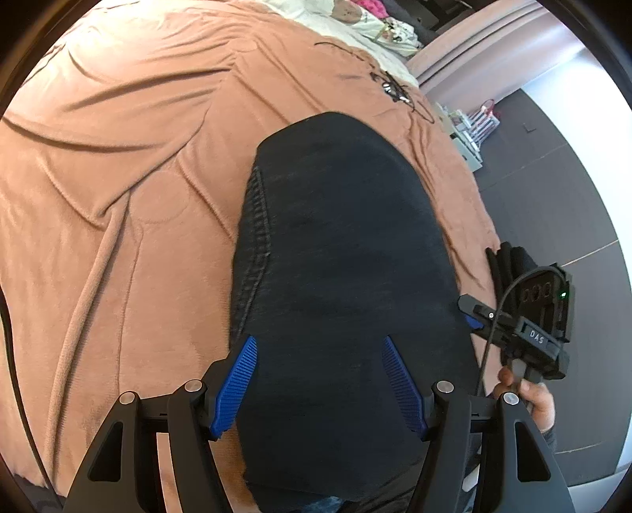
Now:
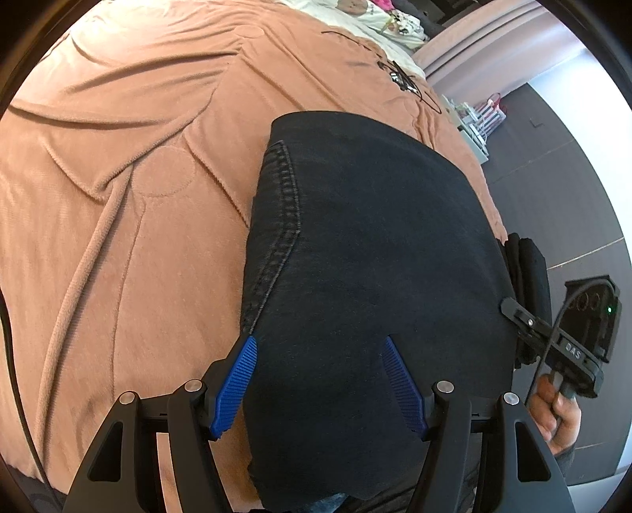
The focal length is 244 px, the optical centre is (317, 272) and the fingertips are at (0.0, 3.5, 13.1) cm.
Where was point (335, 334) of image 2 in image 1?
[322, 340]
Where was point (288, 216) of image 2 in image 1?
[259, 240]
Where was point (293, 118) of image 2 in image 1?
[279, 137]
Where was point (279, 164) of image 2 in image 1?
[254, 190]
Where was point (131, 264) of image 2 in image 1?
[132, 289]
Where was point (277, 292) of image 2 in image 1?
[252, 315]
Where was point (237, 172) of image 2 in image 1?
[227, 194]
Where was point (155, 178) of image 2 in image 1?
[151, 204]
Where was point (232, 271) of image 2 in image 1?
[223, 292]
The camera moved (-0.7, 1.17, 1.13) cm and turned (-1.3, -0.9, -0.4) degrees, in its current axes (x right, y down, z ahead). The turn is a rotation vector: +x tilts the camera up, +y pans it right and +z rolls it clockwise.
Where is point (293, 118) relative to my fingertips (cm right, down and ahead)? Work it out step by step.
Same point in image 1: (279, 137)
Lens distortion: too large to triangulate
Estimated depth ≈ 18.5 cm
Right of the camera ≈ -2.1 cm
Down from the camera ≈ -13.7 cm
Offset = (right, down, depth) - fingertips = (-2.1, -13.7, 18.5) - (0.0, 3.5, 13.1) = (-2.1, -17.2, 5.4) cm
Between the fingers? no
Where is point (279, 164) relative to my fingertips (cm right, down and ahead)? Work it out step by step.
Same point in image 1: (254, 190)
Lens distortion: too large to triangulate
Estimated depth ≈ 15.9 cm
Right of the camera ≈ -2.6 cm
Down from the camera ≈ -7.6 cm
Offset = (right, down, depth) - fingertips = (-2.6, -7.6, 15.9) - (0.0, 3.5, 13.1) = (-2.6, -11.1, 2.8) cm
Between the fingers? no
